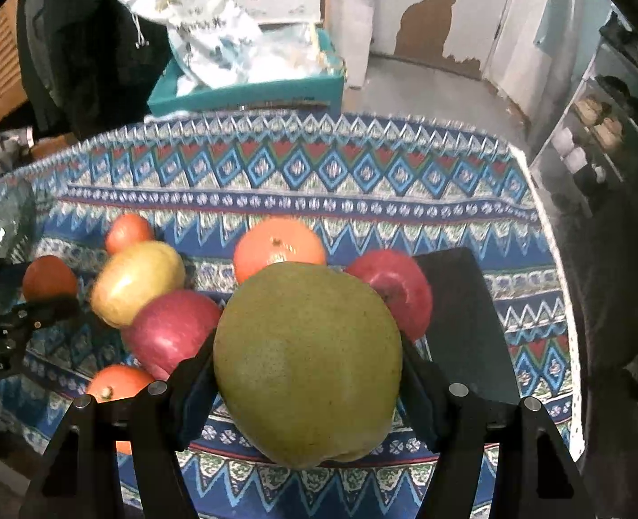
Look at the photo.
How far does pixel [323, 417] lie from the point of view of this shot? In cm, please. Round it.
Looks like 7 centimeters.
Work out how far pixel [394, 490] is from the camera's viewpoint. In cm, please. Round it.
About 13 centimeters.
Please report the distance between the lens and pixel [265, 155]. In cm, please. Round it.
Somewhere near 27 centimeters.
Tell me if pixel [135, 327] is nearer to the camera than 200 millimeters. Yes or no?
Yes.
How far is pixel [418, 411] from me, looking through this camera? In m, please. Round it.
0.07 meters.
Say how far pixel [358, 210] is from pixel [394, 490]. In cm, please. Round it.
About 23 centimeters.
